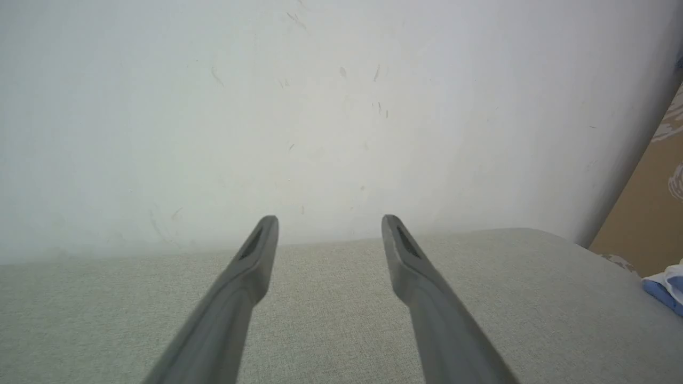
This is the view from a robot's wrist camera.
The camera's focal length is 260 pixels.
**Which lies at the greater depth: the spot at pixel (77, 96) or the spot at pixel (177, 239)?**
the spot at pixel (177, 239)

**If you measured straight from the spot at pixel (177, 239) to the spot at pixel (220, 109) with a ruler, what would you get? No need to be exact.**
0.23 metres

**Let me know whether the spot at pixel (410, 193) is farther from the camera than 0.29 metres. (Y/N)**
Y

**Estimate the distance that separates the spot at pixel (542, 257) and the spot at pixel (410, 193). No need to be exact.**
0.25 metres

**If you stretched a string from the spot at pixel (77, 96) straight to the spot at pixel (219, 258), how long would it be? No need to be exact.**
0.27 metres

